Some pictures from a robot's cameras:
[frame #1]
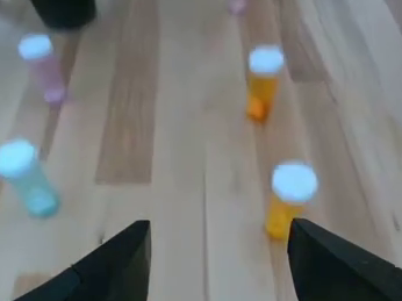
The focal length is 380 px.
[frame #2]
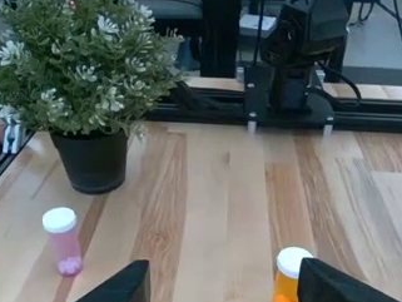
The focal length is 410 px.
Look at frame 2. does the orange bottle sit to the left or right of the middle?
right
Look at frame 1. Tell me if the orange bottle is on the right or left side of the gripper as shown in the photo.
right
